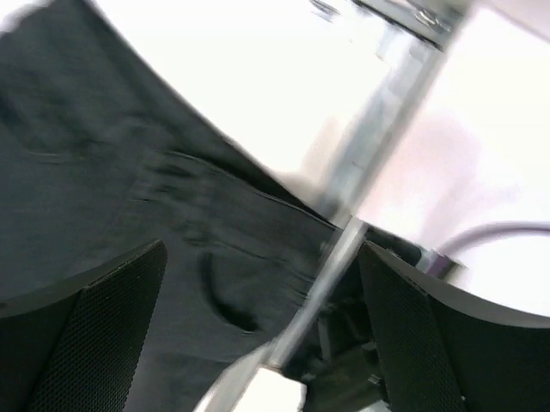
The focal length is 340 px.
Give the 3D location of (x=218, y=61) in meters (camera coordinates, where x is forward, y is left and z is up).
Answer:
(0.265, 0.045, 0.119)

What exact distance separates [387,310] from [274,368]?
0.311 metres

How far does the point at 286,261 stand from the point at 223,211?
0.078 meters

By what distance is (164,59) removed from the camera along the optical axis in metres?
0.264

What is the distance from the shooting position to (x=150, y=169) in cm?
27.2

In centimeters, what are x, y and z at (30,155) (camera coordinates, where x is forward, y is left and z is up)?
(27.2, 20.0, 4.5)

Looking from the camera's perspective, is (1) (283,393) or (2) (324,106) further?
(1) (283,393)

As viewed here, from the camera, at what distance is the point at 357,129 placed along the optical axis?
28.5 cm

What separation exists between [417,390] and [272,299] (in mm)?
243

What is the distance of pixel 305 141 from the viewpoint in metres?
0.288

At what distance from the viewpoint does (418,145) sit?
0.947 feet

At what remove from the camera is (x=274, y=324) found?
1.082 ft

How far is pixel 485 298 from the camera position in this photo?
0.342 m

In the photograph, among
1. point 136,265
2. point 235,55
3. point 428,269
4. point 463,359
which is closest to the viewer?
point 463,359

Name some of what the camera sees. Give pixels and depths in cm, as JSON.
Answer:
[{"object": "trousers", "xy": [129, 172], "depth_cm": 27.2}]

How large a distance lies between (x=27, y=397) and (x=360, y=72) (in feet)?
0.908

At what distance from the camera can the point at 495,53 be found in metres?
0.260
